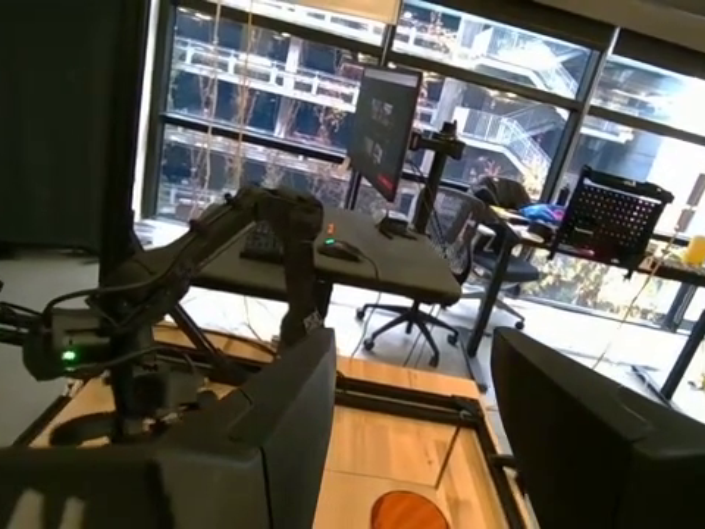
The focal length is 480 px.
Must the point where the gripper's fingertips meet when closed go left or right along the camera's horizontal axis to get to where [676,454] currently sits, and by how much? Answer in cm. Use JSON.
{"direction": "right", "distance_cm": 2.0}

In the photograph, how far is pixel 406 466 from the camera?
0.822m

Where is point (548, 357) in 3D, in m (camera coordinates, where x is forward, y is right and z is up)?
(0.085, 0.036, -0.017)

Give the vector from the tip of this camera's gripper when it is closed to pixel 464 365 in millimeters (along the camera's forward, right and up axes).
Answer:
(2814, 688, -608)

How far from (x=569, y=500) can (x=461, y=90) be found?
4076 millimetres

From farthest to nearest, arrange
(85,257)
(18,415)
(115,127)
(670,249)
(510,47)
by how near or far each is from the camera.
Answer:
(510,47)
(85,257)
(670,249)
(18,415)
(115,127)

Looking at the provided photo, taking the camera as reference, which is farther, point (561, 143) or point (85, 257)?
point (561, 143)

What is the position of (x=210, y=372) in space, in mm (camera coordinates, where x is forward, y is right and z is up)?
(925, -271, -208)

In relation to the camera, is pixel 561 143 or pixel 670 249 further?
pixel 561 143

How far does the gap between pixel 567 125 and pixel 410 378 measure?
3.507 m

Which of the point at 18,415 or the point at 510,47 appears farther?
the point at 510,47

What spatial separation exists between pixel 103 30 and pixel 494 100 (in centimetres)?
279.4

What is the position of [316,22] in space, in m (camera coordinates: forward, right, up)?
(3.605, -0.270, 1.841)

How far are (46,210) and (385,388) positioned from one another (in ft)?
9.378

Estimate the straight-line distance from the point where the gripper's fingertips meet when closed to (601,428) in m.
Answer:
0.050

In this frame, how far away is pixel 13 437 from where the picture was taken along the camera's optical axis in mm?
1759

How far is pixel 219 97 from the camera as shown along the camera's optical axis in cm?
376.3

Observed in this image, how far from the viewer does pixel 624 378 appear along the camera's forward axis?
336.4 cm

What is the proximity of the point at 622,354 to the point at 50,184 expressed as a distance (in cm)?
427.7

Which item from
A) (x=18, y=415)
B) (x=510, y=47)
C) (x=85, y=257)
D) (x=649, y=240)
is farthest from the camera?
(x=510, y=47)

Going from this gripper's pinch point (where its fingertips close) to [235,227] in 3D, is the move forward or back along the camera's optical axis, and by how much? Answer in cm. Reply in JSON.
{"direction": "forward", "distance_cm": 53.0}

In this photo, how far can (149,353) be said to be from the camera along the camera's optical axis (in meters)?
0.561

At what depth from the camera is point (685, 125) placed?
379.5cm

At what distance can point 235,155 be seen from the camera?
3854mm

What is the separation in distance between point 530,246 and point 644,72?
7.580 feet

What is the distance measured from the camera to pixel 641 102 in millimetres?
3751

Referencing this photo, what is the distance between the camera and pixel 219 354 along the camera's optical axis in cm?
91.7
